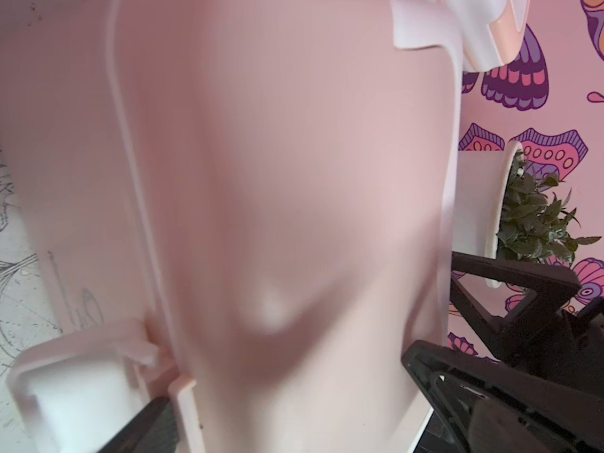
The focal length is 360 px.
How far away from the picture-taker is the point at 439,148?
144 millimetres

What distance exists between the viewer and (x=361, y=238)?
10.6 cm

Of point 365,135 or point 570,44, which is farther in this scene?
point 570,44

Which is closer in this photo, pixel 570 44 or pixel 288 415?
pixel 288 415

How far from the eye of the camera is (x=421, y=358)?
153mm

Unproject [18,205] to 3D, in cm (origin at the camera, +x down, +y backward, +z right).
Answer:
(-0.9, -17.1, -12.6)

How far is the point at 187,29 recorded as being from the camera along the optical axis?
0.208 ft

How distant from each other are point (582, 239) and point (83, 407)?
60.3cm

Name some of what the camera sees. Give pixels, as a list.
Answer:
- white latch (77, 391)

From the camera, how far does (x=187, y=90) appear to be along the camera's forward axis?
6.6cm

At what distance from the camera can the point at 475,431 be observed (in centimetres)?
9.8

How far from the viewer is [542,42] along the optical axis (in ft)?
1.522

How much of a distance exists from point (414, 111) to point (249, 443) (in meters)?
0.104

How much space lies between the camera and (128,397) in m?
0.097

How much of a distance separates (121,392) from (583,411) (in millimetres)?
155

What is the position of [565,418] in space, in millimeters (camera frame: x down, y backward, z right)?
(65, -125, 96)

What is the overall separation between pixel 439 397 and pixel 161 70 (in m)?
0.156

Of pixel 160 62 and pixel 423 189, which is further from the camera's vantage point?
pixel 423 189
